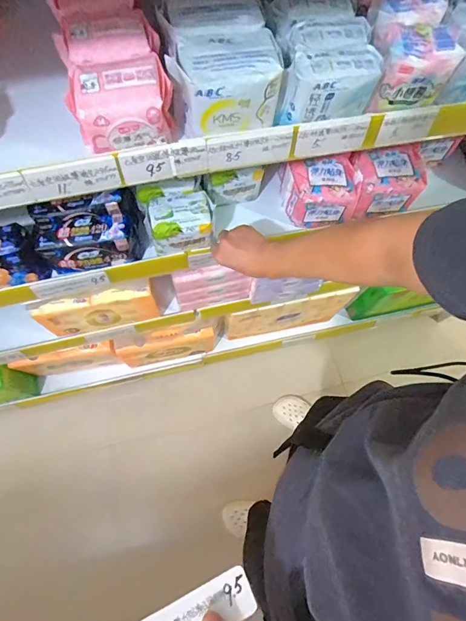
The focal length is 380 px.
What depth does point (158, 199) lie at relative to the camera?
59.9 centimetres

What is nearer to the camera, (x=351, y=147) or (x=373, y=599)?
(x=373, y=599)

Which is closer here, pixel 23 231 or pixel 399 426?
pixel 399 426

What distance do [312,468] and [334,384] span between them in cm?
97.8

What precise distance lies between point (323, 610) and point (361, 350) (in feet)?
3.604

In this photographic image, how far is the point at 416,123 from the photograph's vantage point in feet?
1.509

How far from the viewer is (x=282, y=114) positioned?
1.423ft

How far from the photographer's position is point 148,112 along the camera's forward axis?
1.205 ft

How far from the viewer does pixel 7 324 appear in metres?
0.914

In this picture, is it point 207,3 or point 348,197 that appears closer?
point 207,3

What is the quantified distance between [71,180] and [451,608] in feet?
1.478

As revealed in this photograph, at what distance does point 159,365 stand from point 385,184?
83.2cm

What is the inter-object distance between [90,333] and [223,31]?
0.695m

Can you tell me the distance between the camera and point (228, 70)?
365 millimetres

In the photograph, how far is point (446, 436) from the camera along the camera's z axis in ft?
0.654

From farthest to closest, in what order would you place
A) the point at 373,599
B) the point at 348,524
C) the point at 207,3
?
1. the point at 207,3
2. the point at 348,524
3. the point at 373,599

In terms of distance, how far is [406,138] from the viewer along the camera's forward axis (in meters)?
0.482

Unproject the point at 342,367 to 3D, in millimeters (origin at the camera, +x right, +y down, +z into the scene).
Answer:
(377, 196, 1318)

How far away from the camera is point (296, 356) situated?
52.90 inches

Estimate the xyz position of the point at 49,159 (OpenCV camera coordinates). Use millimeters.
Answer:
(-202, -166, 423)

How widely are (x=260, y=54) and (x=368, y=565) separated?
43.7 centimetres

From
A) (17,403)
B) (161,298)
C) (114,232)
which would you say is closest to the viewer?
(114,232)

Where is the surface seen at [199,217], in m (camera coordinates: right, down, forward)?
(-0.052, -0.144, 0.594)
